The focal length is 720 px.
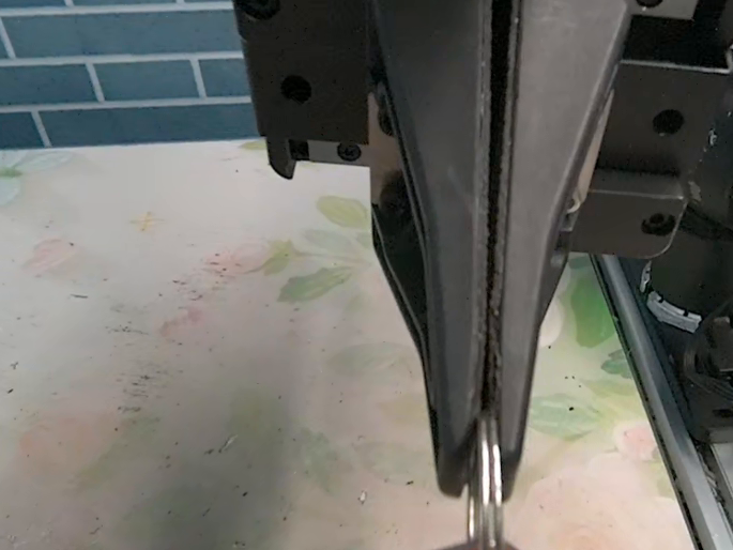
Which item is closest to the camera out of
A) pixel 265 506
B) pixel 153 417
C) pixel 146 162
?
pixel 265 506

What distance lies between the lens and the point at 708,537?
11.95 inches

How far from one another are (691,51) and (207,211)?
17.45 inches

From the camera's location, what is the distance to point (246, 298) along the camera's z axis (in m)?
0.459

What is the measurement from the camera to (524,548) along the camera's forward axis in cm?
31.1

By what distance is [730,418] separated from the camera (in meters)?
0.339

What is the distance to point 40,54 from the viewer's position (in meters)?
0.651

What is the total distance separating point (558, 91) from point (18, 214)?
0.526m

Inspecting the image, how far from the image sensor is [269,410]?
0.388 m

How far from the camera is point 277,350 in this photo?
1.381ft

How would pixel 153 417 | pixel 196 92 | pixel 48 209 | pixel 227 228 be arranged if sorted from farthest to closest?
pixel 196 92, pixel 48 209, pixel 227 228, pixel 153 417

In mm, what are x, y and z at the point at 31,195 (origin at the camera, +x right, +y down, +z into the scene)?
(-240, -55, 576)

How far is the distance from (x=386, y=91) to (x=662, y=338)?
318 mm

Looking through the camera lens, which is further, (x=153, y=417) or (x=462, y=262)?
(x=153, y=417)

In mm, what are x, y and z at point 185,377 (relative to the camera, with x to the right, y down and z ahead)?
(-94, 52, 412)

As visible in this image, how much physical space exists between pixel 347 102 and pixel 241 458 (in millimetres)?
252

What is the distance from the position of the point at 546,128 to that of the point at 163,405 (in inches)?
12.92

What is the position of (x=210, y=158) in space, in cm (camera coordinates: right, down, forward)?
(-11.9, -8.6, 60.0)

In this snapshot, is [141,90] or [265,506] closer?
[265,506]

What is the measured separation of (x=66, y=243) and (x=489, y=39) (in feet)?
1.522

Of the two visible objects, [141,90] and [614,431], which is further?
[141,90]

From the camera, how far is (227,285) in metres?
0.471

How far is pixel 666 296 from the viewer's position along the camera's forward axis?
370 millimetres
